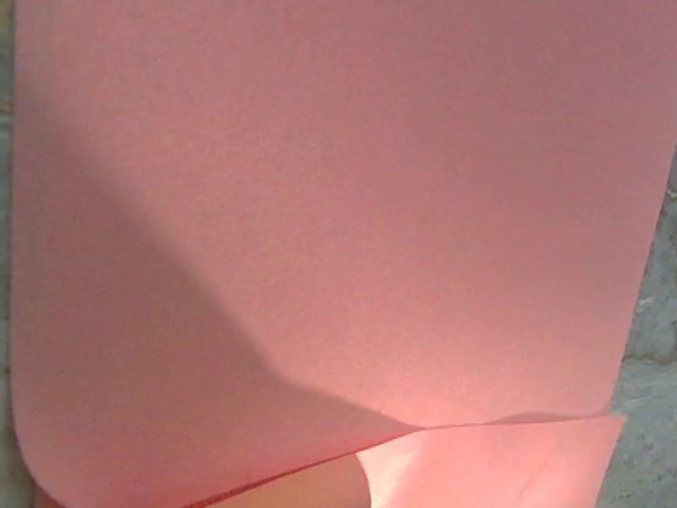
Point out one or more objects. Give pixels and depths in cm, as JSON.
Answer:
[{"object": "paper", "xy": [361, 190], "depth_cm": 8.1}]

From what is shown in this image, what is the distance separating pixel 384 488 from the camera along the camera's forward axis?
0.092 m

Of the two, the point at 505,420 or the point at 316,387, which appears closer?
the point at 316,387

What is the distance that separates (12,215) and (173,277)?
16 mm

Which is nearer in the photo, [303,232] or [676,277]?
[303,232]

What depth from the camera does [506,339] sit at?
0.104 m

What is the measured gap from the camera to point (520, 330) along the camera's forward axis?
0.106m

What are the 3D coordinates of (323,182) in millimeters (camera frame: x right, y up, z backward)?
(-2, 8, -77)

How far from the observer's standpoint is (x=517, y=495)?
0.373ft

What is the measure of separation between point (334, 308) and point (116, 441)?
1.13 inches

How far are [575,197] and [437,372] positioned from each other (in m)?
0.039

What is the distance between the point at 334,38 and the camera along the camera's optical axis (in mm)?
74

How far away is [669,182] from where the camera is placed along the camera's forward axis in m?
0.128

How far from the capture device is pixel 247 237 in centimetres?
7.2

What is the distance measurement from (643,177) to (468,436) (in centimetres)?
5.8

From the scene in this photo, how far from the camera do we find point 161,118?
6.3 centimetres

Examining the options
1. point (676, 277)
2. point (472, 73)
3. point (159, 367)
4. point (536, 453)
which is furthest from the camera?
point (676, 277)

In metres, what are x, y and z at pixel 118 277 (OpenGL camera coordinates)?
(-0.020, -0.002, -0.063)
